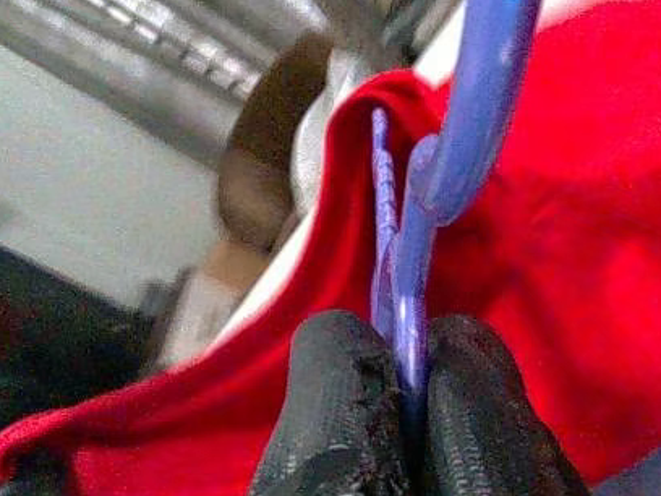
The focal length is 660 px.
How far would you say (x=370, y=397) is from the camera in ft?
0.222

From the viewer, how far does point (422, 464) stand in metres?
0.070

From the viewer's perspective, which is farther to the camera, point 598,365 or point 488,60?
point 598,365

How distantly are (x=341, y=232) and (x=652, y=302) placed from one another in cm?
9.8

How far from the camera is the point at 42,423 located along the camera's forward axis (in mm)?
222

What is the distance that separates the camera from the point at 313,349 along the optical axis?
0.250 feet

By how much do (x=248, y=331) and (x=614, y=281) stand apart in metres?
0.117

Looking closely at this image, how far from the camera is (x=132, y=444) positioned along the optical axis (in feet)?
0.749

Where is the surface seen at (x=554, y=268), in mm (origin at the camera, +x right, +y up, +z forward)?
(77, -7, 222)

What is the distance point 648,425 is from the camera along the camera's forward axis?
183 mm

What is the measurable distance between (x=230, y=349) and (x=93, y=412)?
0.058m

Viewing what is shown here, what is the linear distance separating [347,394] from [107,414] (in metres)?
0.176

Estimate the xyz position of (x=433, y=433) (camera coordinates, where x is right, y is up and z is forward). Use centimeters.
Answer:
(1.1, -2.0, 6.9)

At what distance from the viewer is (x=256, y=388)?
211 mm

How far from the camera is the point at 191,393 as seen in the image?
21.7 cm

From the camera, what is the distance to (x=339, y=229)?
0.212 metres

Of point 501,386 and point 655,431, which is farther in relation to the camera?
point 655,431

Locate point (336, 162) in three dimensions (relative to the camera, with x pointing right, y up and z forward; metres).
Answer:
(0.002, 0.026, 0.209)

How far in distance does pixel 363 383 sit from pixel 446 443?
0.011 metres

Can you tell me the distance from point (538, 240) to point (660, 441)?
77mm

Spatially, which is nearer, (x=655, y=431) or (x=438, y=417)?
(x=438, y=417)
